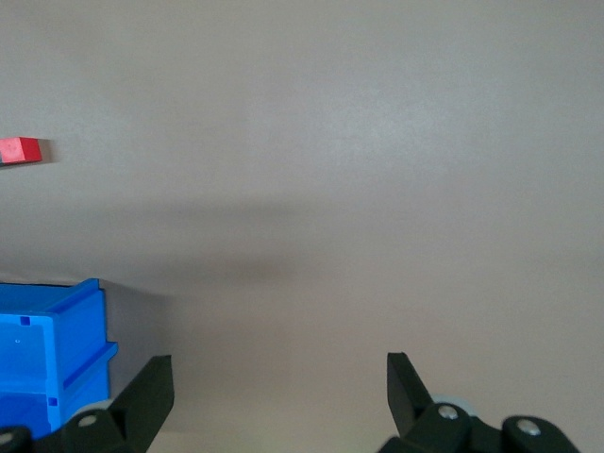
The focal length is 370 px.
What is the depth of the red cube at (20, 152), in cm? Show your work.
Real size ≈ 3.8 cm
Endpoints: (20, 137), (20, 162)
Size in the image = 162 - 137 = 25 px
Depth = focal length * real size / size in the image = 370 * 3.8 / 25 = 56.2 cm
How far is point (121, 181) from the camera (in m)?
0.58
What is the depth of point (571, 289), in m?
0.58
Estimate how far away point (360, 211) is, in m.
0.57
